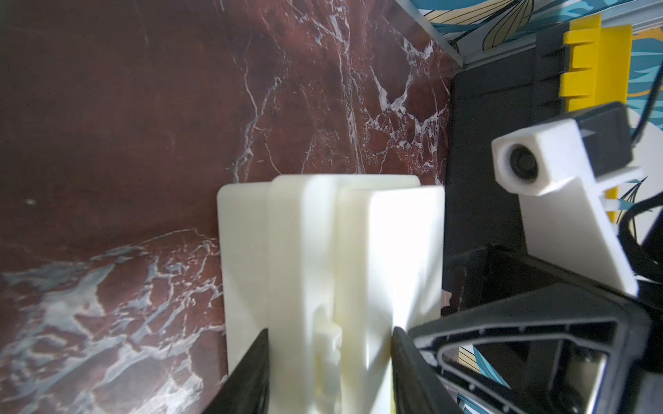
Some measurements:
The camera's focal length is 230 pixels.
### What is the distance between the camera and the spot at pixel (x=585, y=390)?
Approximately 95 mm.

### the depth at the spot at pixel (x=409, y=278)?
Somewhere near 104 mm.

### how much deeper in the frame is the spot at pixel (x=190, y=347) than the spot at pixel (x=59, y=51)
Roughly 38 mm farther from the camera.

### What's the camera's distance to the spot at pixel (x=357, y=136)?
Looks like 210 mm.

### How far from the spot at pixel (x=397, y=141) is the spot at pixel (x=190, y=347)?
It's about 247 mm.

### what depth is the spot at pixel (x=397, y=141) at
Close to 262 mm.

